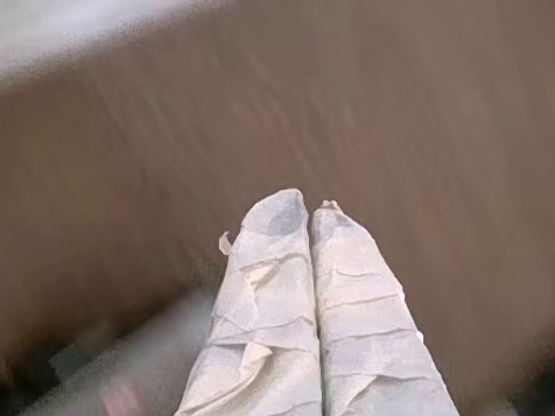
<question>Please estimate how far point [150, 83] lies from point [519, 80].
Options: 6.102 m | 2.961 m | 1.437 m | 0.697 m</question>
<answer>0.697 m</answer>
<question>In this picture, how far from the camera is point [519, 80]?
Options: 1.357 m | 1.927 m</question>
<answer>1.357 m</answer>
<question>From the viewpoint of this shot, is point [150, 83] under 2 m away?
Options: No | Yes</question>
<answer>Yes</answer>
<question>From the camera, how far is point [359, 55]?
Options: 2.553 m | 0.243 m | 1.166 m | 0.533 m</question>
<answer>1.166 m</answer>
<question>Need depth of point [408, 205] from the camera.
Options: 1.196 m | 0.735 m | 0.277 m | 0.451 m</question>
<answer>1.196 m</answer>
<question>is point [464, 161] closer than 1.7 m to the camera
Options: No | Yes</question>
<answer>Yes</answer>
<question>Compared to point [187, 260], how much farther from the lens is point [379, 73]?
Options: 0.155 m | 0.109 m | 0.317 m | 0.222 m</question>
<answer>0.222 m</answer>
